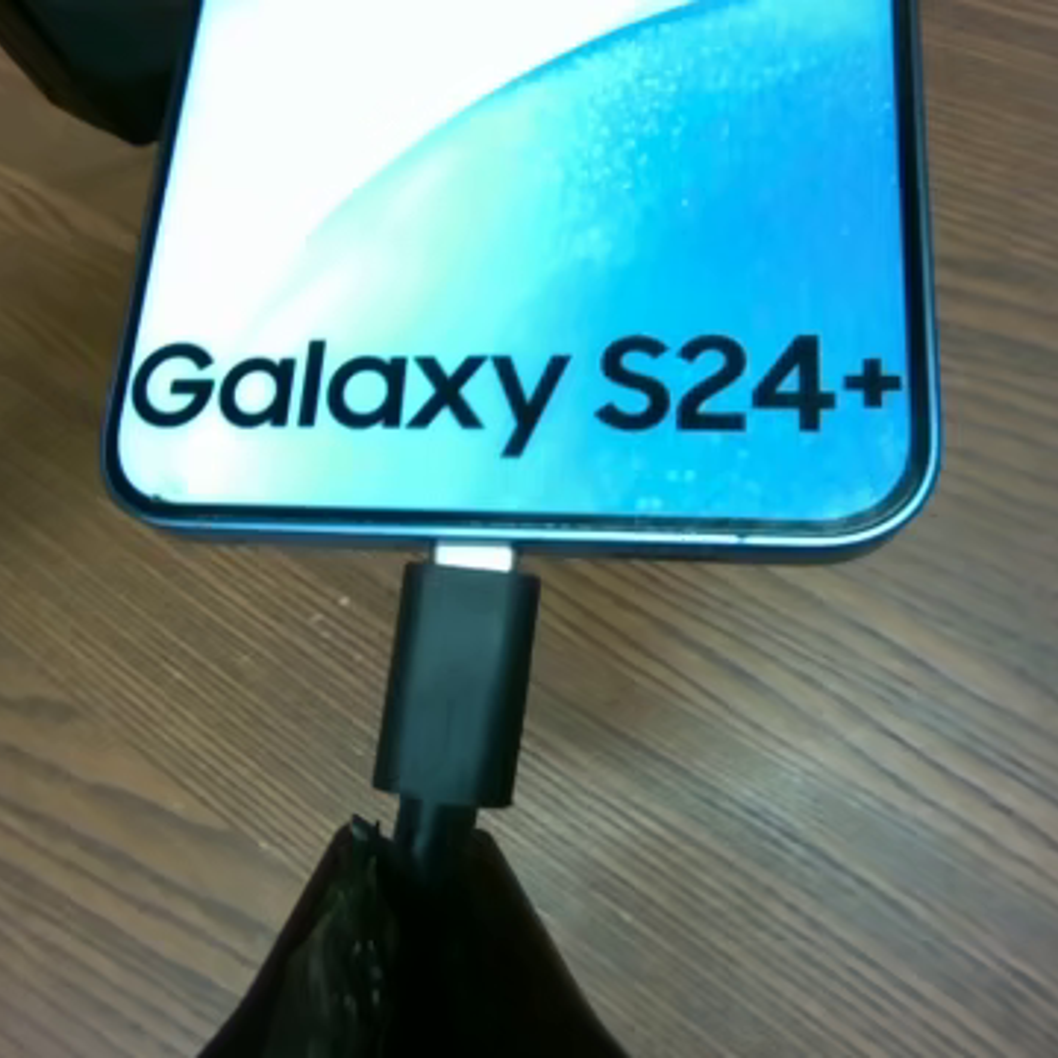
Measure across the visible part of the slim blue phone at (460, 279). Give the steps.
True size ≈ 7.3 cm
Edge pixels: (139, 279), (927, 279)
Apparent size = 927 − 139 = 788 px
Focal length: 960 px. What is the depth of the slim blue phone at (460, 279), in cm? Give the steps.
Depth = focal length × true size / apparent size = 960 × 7.3 / 788 = 8.9 cm
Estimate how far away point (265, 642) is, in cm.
31.8
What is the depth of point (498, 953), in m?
0.066
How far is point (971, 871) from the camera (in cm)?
25.2
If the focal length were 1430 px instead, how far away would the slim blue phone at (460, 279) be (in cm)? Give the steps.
Depth = focal length × true size / apparent size = 1430 × 7.3 / 788 = 13.2 cm
